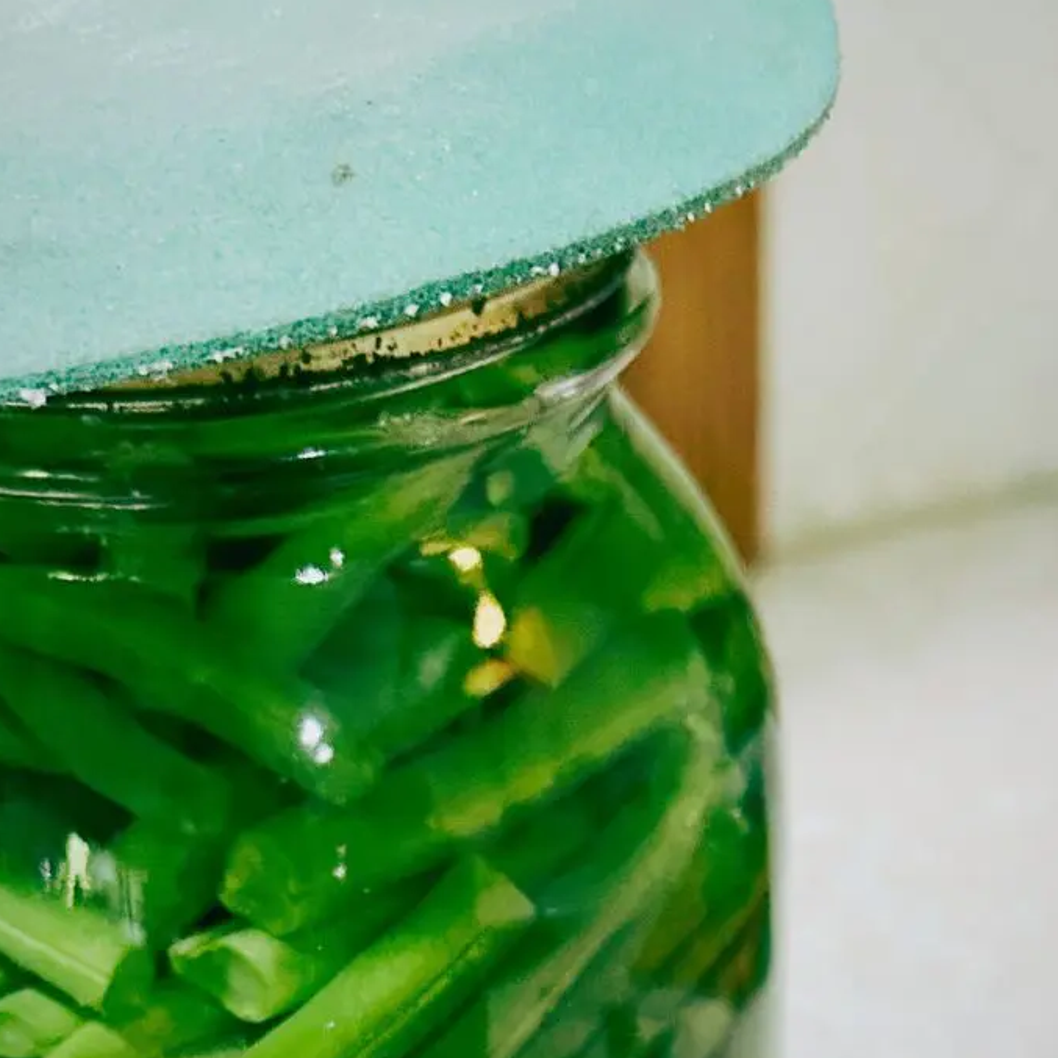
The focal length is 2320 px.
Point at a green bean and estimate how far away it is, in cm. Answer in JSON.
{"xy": [463, 785], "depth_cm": 20.3}
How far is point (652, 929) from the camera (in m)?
0.214
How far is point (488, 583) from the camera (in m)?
0.208
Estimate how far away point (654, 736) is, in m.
0.213
